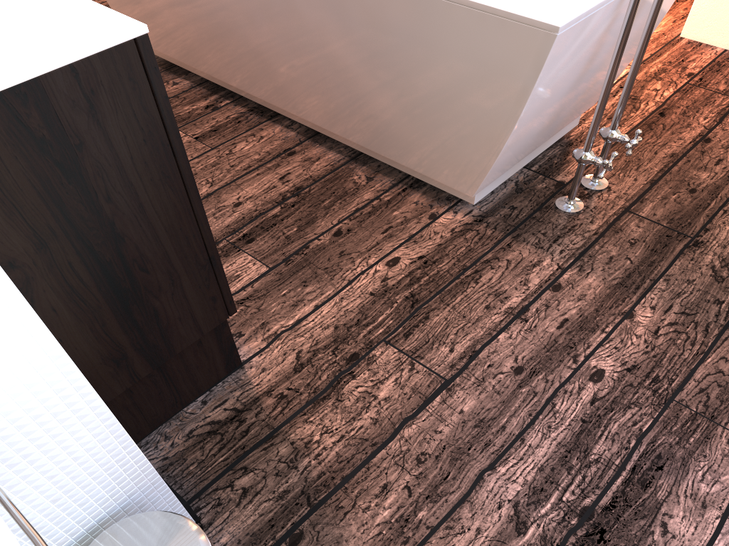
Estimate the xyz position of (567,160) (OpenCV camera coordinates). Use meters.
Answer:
(0.69, -0.47, 2.15)

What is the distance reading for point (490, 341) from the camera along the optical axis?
1.62 meters

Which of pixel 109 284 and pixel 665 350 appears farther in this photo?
pixel 665 350

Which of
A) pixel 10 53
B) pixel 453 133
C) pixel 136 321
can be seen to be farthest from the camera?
pixel 453 133

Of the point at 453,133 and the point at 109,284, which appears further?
the point at 453,133

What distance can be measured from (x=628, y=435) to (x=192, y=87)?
2092 mm

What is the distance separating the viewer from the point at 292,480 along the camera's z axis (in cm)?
138

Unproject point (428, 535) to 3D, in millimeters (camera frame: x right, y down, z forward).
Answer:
(131, 490, 1300)

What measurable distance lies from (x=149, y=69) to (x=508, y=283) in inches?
44.7

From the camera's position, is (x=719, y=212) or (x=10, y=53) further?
(x=719, y=212)

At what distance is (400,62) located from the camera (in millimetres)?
1690

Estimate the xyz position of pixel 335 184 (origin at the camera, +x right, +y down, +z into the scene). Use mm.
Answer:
(-95, -377, 2089)

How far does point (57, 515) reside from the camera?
956 millimetres

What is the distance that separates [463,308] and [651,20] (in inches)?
34.8

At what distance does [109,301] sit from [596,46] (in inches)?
51.7

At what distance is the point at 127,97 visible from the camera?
0.92 metres

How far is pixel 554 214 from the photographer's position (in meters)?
1.96

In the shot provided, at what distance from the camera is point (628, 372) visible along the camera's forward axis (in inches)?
60.8

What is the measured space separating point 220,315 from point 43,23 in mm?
661

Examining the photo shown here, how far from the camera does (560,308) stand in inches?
66.5

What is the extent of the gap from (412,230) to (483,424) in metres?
0.69

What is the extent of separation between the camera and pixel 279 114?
2409mm

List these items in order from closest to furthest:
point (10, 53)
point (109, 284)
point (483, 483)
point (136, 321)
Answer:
point (10, 53) → point (109, 284) → point (136, 321) → point (483, 483)
